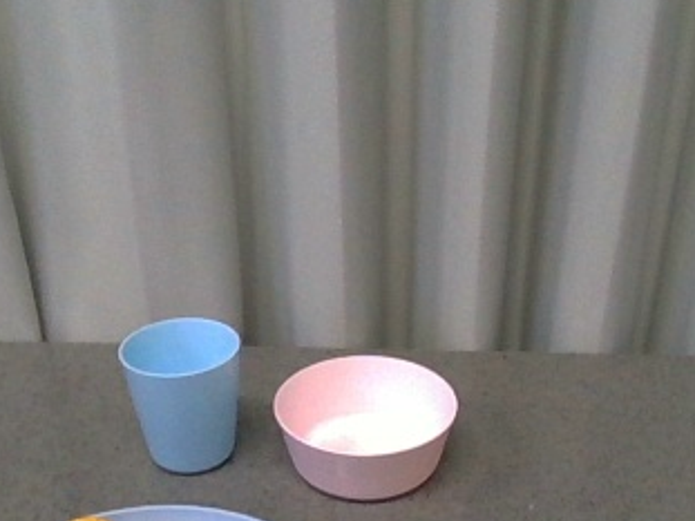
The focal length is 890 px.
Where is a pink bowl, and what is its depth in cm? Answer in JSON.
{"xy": [363, 421], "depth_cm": 63.5}
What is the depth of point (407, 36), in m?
0.645
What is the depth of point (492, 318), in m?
0.736
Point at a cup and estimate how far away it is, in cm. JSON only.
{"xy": [191, 345], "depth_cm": 61.0}
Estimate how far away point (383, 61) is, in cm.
64.9
